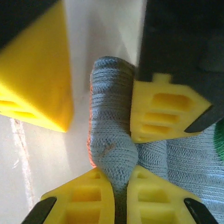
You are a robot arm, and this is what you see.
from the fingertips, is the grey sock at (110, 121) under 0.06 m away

Yes

